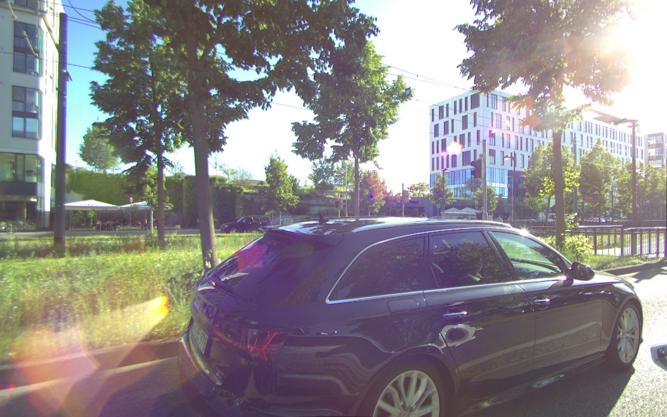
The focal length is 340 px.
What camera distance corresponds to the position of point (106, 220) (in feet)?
124

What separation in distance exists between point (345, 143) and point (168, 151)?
9527mm

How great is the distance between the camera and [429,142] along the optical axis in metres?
75.8

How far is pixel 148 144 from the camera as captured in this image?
1533 centimetres

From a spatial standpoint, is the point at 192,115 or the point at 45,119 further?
the point at 45,119

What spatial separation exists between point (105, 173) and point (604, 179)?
187 feet

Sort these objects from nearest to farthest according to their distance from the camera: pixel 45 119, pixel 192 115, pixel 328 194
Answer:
pixel 192 115 → pixel 45 119 → pixel 328 194

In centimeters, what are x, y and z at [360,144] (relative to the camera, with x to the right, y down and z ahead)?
(143, -374, 2011)

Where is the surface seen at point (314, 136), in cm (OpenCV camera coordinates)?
(-120, -395, 1888)

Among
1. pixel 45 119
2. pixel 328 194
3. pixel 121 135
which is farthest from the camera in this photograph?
pixel 328 194

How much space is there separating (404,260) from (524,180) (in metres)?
33.3

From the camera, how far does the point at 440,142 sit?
239 ft

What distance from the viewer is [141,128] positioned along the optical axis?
1576cm

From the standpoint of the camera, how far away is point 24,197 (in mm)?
31723

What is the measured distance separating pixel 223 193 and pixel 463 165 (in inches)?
1822

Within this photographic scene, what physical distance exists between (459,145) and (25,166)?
85.6m

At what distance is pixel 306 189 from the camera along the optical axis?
58.8 m

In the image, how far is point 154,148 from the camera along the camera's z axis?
1610cm

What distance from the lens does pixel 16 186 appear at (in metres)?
31.1

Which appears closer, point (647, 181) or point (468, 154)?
point (647, 181)

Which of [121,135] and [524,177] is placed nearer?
[121,135]

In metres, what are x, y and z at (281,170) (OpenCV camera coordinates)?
(-4.65, -3.30, 29.19)

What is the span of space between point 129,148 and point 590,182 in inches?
1545
